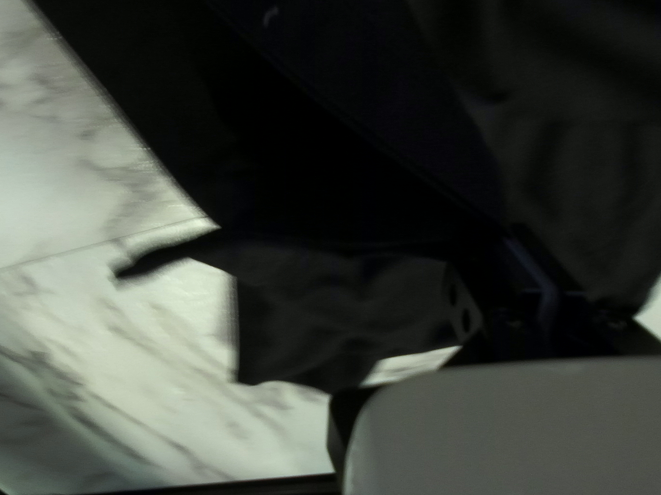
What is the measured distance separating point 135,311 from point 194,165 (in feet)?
0.447

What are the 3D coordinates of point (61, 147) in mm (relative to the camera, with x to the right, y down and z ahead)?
(-149, -56, 266)

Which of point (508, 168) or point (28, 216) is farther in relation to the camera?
point (28, 216)

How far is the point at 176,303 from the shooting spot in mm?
339

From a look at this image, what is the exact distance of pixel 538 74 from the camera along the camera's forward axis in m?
0.232

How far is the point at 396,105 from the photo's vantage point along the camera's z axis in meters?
0.172

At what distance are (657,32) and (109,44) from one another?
0.785 feet

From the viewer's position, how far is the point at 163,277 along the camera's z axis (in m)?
0.325

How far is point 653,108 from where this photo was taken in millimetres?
237

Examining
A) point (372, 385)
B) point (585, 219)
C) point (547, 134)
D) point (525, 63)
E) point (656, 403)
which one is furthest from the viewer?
point (372, 385)

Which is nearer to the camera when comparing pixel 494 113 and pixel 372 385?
pixel 494 113

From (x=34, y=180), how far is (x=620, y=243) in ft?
1.086

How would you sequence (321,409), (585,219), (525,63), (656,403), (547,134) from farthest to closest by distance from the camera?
(321,409) > (585,219) > (547,134) > (525,63) > (656,403)

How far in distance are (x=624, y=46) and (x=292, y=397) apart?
0.315 meters

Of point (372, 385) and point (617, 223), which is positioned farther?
point (372, 385)

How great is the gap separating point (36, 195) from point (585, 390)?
304 millimetres

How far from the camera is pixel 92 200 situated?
287mm

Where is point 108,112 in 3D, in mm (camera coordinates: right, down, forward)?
(-116, -71, 253)

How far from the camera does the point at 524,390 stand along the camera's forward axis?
76 millimetres

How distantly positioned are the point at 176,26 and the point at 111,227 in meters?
0.133

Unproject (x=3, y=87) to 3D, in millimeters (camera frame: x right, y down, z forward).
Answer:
(-169, -83, 245)

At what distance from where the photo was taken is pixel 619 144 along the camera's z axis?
0.249 m

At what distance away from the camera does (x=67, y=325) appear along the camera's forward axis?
0.357 metres
